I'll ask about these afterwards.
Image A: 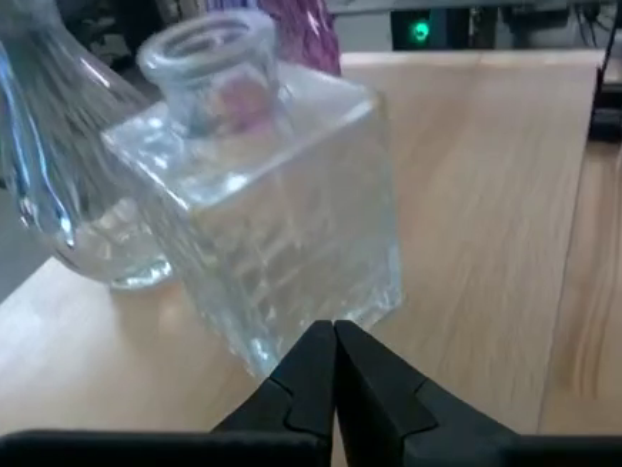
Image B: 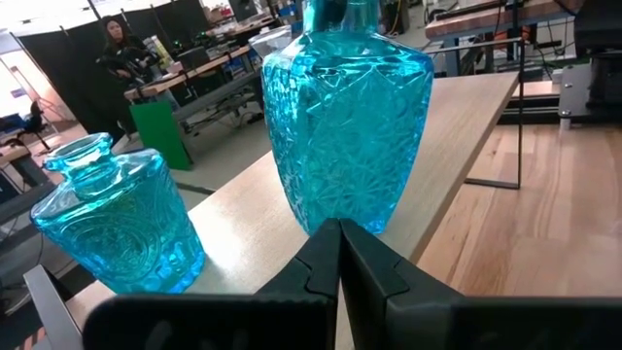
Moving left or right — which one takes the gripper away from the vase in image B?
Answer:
right
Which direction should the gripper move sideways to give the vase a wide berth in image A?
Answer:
right
